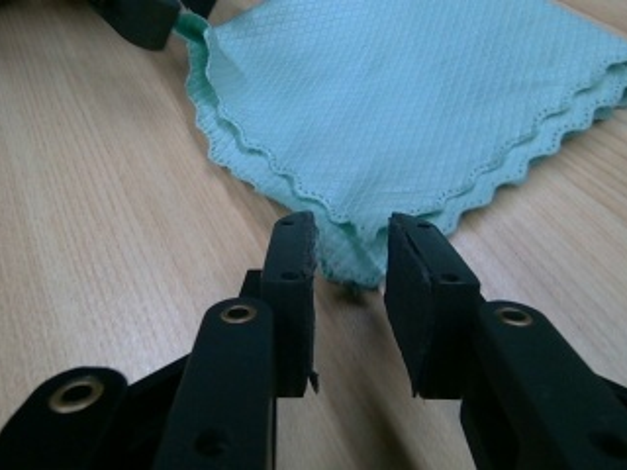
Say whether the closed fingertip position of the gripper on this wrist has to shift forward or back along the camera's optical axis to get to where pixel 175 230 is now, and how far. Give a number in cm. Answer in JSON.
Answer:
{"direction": "forward", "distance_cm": 2.1}

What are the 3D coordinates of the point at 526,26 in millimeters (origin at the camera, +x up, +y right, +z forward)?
(77, 79, 156)

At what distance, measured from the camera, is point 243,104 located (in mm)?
152

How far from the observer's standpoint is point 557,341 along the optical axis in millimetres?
61

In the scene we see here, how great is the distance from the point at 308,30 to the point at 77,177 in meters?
0.103

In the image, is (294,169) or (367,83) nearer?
(294,169)

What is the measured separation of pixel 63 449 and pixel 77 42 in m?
0.196

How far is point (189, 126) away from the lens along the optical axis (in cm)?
15.5

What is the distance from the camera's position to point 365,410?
0.101m

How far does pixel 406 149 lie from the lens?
12.8 cm

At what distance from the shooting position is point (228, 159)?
0.137 m

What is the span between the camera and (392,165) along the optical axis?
125mm

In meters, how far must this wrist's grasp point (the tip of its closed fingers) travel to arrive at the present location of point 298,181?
0.028

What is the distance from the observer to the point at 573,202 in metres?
0.125

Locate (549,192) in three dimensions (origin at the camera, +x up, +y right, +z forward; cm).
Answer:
(1.3, 7.1, 12.8)

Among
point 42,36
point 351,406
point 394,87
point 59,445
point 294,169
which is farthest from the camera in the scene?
point 42,36

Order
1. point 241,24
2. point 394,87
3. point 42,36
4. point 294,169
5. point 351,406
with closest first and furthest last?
point 351,406, point 294,169, point 394,87, point 241,24, point 42,36

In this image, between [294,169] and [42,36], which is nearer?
[294,169]

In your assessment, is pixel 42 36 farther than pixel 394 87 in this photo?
Yes

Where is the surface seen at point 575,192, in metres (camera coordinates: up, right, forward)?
(0.013, 0.079, 0.127)

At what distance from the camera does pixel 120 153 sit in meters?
0.152

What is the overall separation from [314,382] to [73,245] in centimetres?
8.7

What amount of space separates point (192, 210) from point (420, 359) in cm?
8.9

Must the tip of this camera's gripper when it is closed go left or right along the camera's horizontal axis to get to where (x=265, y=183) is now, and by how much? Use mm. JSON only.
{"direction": "left", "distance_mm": 24}

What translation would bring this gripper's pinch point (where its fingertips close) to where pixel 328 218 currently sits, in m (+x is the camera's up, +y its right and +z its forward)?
(0.011, -0.006, 0.001)

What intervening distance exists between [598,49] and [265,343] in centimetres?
15.6

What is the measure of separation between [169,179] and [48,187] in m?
0.043
